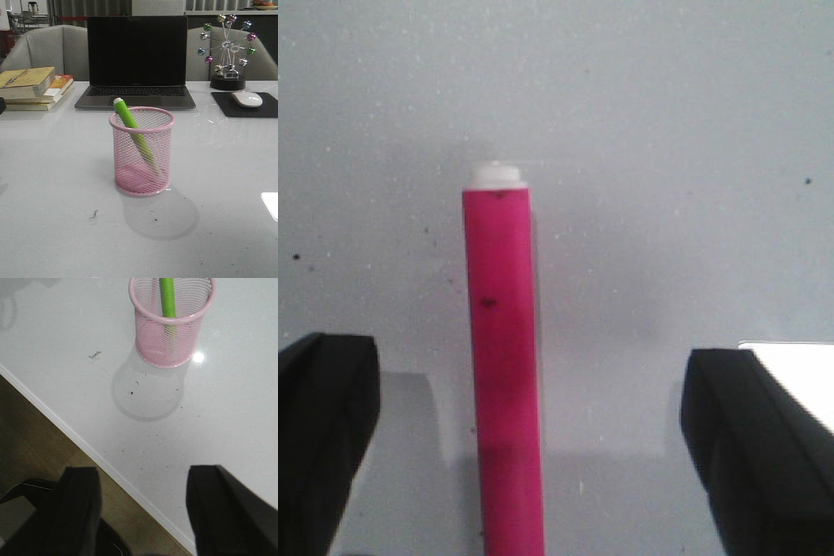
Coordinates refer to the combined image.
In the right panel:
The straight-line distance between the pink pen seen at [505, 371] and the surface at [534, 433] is 1.8 cm.
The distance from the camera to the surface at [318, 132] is 14.3 cm.
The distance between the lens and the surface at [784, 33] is 14.1 cm.
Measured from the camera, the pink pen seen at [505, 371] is 13.8 cm away.
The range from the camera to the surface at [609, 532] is 15.8 cm.
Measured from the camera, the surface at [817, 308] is 15.0 cm away.
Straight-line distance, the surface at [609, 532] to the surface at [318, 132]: 13.1 cm.
